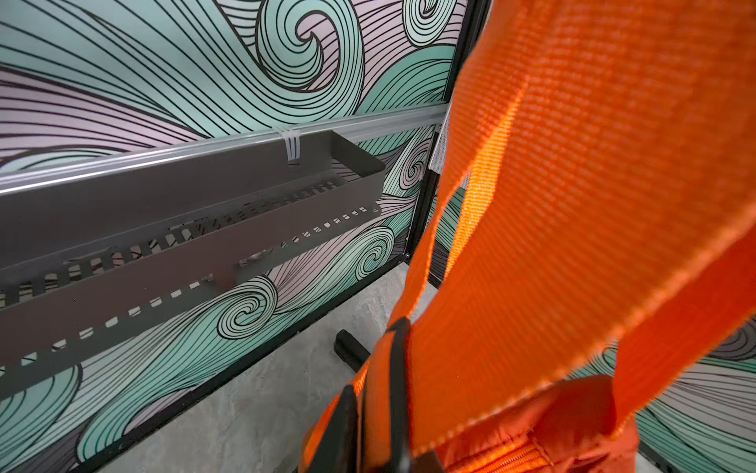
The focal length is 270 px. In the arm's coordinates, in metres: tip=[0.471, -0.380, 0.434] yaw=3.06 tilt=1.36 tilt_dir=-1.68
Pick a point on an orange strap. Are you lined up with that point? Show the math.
Orange strap: at (602, 125)
Going straight down, the gripper lands at: (373, 391)
Error right in the picture ≈ 0.034 m
Error up in the picture ≈ 0.009 m
Picture right, in the arm's axes = (cos(yaw), sin(yaw)) = (cos(3.06), sin(3.06)) = (-0.997, 0.082)
Picture up, in the arm's axes = (-sin(yaw), cos(yaw)) = (-0.082, -0.997)
Move = error right * picture right + error up * picture up = 0.034 * (-0.997, 0.082) + 0.009 * (-0.082, -0.997) = (-0.035, -0.006) m
Goal = tip + move = (0.471, -0.380) + (-0.035, -0.006) = (0.436, -0.386) m
Distance to move = sqrt((-0.035)^2 + (-0.006)^2) = 0.036 m
Lined up (within 0.02 m)? 0.036 >= 0.02, so no
